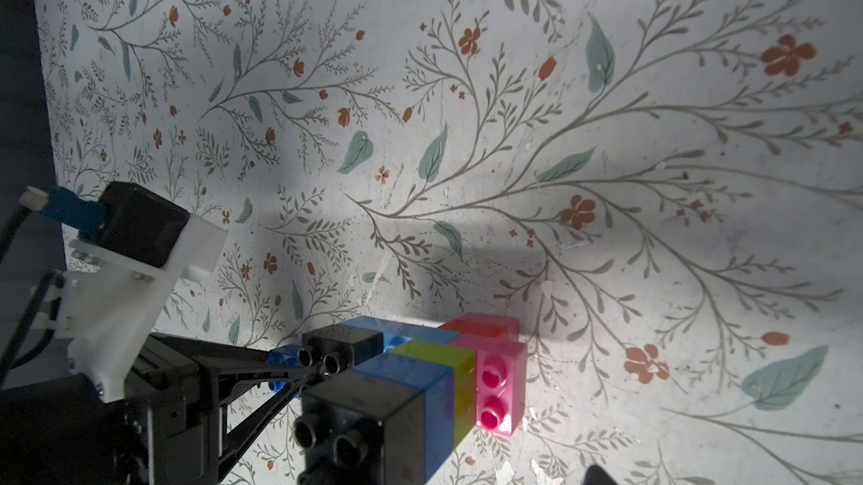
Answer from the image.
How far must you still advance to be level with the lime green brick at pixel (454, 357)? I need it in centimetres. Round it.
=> 4 cm
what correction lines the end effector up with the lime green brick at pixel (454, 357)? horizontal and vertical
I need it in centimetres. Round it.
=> 1 cm left and 1 cm up
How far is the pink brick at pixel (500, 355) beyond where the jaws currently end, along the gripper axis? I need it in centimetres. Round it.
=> 5 cm
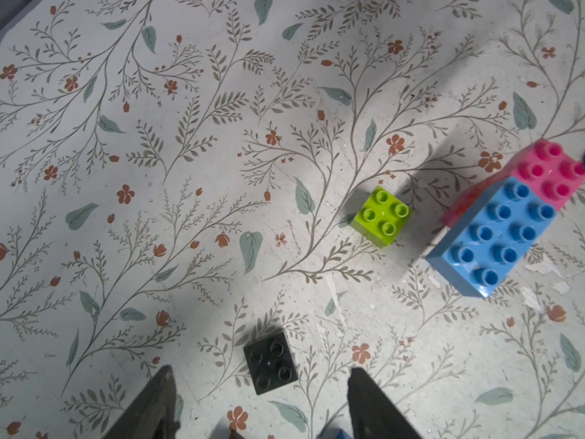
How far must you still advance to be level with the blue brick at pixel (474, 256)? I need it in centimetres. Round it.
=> 6 cm
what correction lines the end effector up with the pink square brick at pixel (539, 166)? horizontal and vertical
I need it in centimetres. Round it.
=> 16 cm right and 5 cm up
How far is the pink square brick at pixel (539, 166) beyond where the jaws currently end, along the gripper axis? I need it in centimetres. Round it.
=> 9 cm
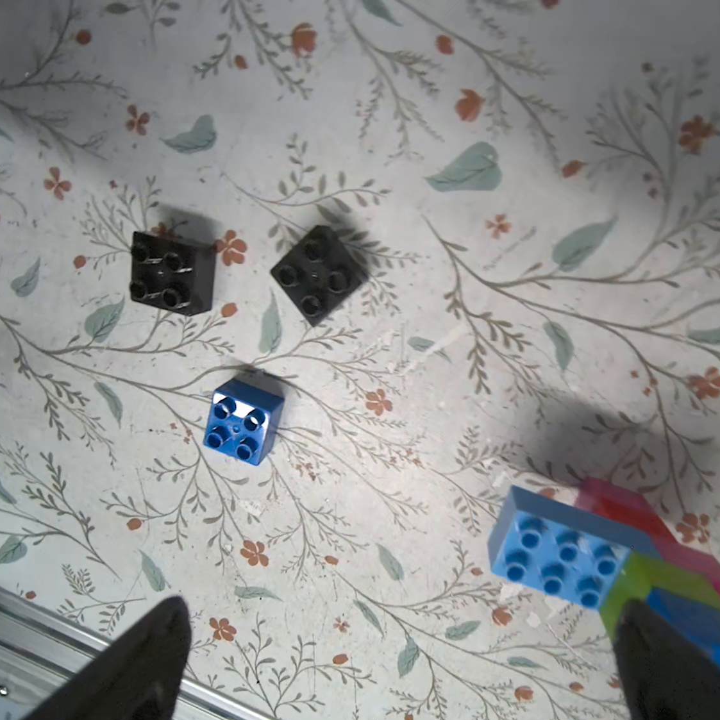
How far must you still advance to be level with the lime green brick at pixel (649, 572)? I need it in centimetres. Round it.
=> 5 cm
